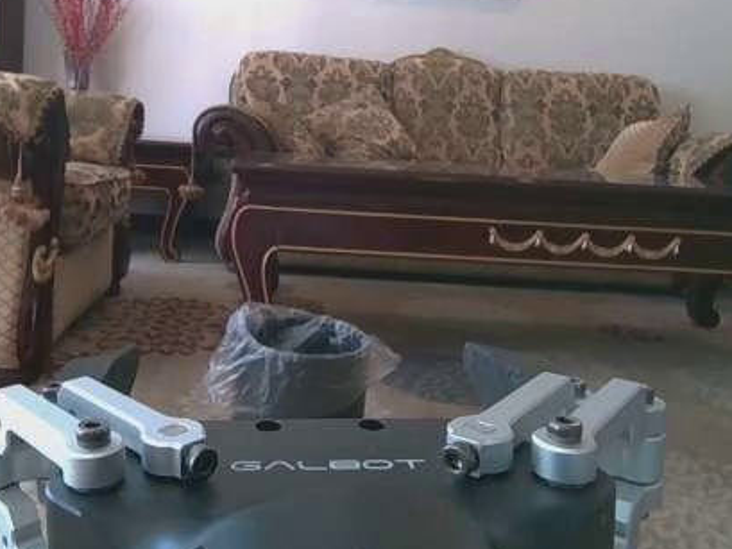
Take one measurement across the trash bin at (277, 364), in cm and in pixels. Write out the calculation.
Actual span ≈ 26.3 cm
Edges: (214, 356), (381, 377)
Span in the image = √((381 − 214)² + (377 − 356)²) = 168 px
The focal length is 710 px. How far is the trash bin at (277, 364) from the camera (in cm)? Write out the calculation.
Depth = focal length × actual span / span in the image = 710 × 26.3 / 168 = 111.1 cm
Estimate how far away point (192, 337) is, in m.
1.966
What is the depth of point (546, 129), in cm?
335.1
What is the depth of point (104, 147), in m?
2.198
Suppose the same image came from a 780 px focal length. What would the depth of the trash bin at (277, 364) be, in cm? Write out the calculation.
Depth = focal length × actual span / span in the image = 780 × 26.3 / 168 = 122.1 cm
